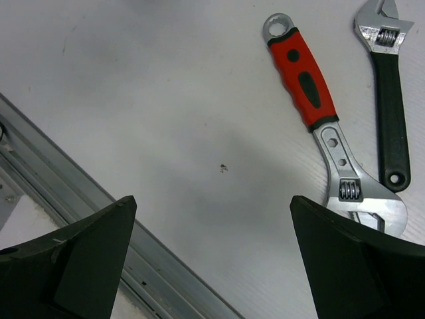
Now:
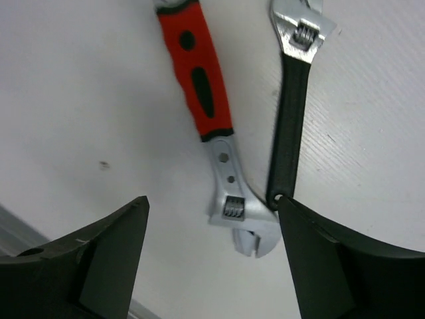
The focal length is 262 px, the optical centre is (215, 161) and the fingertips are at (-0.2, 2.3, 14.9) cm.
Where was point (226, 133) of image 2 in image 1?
[333, 120]
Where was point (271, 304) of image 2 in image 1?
out of view
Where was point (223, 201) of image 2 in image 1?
[337, 183]
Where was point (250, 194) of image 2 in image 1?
[364, 175]
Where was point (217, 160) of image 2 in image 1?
[327, 146]
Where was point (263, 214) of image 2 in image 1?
[383, 194]
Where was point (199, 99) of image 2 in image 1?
[306, 94]
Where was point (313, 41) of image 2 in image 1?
[395, 38]
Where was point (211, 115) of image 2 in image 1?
[318, 105]
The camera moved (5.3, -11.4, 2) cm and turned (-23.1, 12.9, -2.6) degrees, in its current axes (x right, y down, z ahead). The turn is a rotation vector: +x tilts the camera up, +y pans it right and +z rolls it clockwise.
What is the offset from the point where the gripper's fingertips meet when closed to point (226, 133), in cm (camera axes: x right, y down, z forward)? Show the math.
In image 1: (333, 120)
Lens distortion: small
Corrected for the turn = (333, 120) rotated by (23.1, -12.9, 2.6) degrees = (283, 11)
Disparity in y = 11 - 133 = -122 px
Pixels from centre = 11 - 161 = -150 px
Depth = (focal length · move down - pixels from centre · move ahead) / disparity = (262 · (-11.4) - (-150) · 2) / (-122) = (-2986.8 - (-300)) / (-122) = -2686.8 / (-122) = 22.0 cm
Right of the camera = (x - centre x) · depth / focal length = (226 - 215) · 22.0 / 262 = 0.9 cm
Down from the camera = (y - centre y) · depth / focal length = (133 - 161) · 22.0 / 262 = -2.4 cm
Offset = (right, down, depth) - fingertips = (0.9, -2.4, 22.0) - (-0.2, 2.3, 14.9) = (1.1, -4.7, 7.1) cm
If I closed now, would that point be between the fingertips? no
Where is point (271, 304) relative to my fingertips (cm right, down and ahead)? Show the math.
In image 1: out of view, so can't triangulate
Depth by eye ≈ 28.6 cm
Right of the camera ≈ 6.2 cm
Down from the camera ≈ 15.8 cm
Offset = (right, down, depth) - fingertips = (6.2, 15.8, 28.6) - (-0.2, 2.3, 14.9) = (6.4, 13.5, 13.7) cm
If I closed now, would that point be between the fingertips? no
